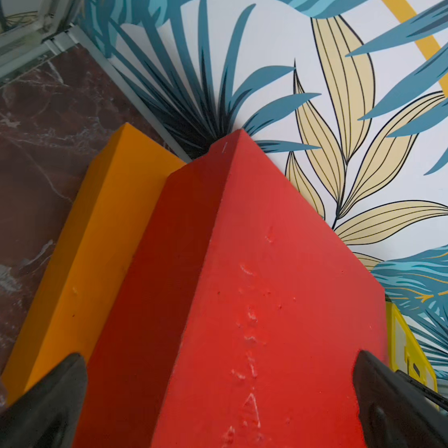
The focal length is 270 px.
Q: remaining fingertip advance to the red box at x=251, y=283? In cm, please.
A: 10.2 cm more.
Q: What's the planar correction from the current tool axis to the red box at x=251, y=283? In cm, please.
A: The gripper should go 2.6 cm to the right and 5.6 cm down.
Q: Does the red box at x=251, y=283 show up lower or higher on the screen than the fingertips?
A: The red box at x=251, y=283 is higher in the camera image.
